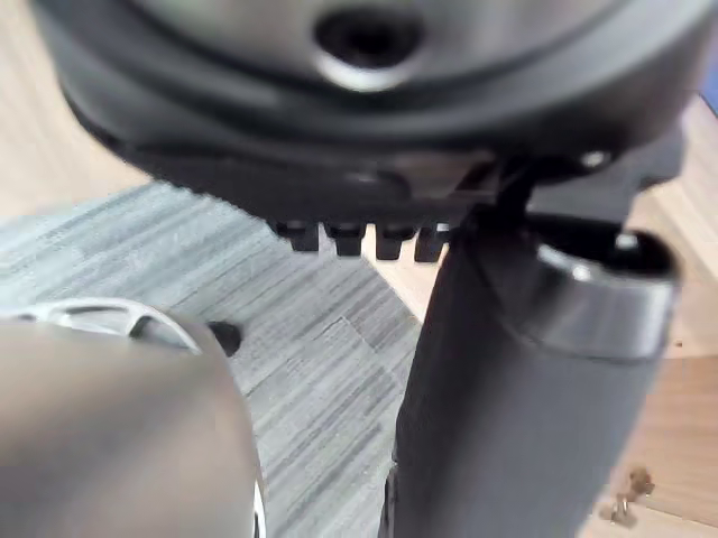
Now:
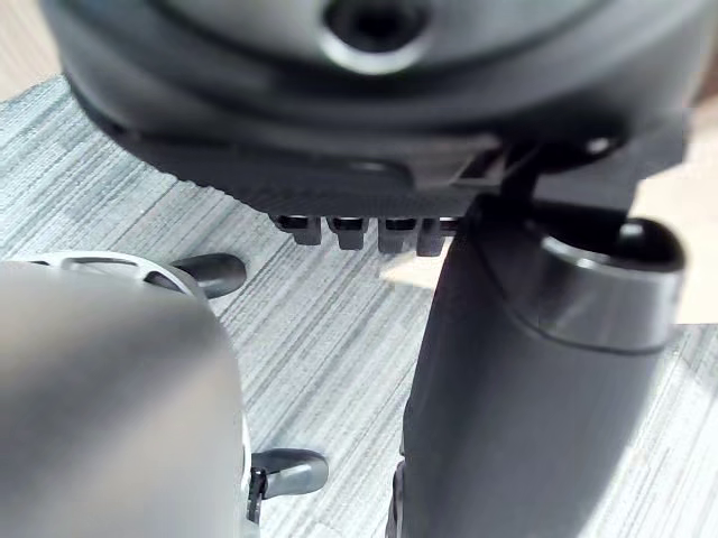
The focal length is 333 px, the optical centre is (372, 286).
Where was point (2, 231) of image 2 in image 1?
out of view
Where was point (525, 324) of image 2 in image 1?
on the gripper
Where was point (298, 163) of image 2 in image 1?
on the gripper
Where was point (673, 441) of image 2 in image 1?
out of view
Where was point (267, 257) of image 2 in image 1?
[255, 383]
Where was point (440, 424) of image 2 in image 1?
on the gripper
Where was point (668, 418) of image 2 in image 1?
out of view
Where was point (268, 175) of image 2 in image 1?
on the gripper
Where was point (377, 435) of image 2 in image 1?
out of view
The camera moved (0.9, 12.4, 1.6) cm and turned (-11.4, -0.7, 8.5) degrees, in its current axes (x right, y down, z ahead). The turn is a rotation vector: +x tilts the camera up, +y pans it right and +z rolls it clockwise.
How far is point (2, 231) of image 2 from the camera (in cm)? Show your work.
In image 1: out of view, so can't triangulate
Estimated depth ≈ 45.6 cm
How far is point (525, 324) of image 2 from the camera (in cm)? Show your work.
In image 1: it moves with the camera, so can't triangulate
Estimated depth ≈ 4.7 cm
